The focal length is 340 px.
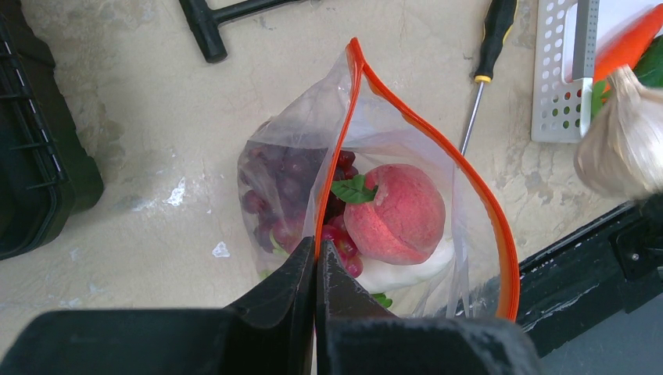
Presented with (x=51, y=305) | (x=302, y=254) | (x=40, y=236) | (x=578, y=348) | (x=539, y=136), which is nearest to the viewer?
(x=302, y=254)

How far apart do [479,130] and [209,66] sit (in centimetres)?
30.3

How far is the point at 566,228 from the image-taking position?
42.9 centimetres

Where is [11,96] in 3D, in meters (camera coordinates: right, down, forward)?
(-0.196, -0.056, 0.202)

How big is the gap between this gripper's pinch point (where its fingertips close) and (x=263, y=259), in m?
0.209

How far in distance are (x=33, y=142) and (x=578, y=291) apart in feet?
1.886

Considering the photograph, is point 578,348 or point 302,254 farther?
point 578,348

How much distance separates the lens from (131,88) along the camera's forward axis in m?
0.316

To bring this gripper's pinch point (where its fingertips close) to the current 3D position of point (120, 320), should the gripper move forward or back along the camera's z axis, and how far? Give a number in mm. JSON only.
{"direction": "back", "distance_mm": 116}

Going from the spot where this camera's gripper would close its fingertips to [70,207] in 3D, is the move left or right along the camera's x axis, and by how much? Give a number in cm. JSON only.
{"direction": "left", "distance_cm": 17.6}

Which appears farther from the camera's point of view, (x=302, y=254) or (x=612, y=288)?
(x=612, y=288)

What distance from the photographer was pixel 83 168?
0.280 meters

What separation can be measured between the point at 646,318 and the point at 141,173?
2.156 feet

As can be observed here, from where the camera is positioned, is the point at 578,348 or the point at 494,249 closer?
the point at 494,249

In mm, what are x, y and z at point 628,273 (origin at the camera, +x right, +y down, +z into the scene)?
(389, 112, 443)

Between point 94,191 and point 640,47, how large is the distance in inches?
23.46

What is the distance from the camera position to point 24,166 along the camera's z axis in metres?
0.203

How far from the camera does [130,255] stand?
32.8 centimetres

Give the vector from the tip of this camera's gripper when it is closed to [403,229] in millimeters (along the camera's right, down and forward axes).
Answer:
(52, 2, 76)

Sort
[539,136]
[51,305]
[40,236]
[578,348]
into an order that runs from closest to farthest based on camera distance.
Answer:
[40,236] → [51,305] → [539,136] → [578,348]

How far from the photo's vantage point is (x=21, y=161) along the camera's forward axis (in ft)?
0.664

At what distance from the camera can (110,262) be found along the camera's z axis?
1.066 feet

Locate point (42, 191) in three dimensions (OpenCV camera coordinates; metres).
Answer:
(-0.184, 0.002, 0.209)

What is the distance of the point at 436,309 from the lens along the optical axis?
400 millimetres

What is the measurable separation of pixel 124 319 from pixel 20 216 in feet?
0.787

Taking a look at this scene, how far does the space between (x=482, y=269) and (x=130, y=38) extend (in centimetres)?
45.1

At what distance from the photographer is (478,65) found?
0.383 metres
